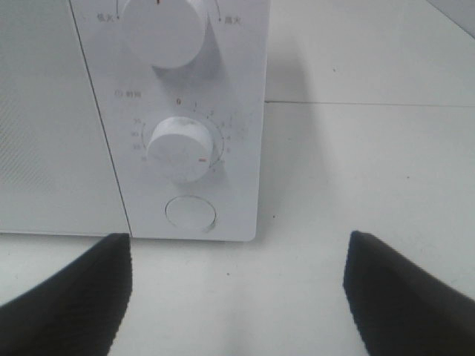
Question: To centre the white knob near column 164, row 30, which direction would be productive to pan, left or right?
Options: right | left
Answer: left

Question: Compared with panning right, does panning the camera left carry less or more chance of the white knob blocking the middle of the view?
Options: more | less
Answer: more

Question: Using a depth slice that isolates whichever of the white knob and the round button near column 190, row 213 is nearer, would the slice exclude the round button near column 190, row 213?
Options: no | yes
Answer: yes

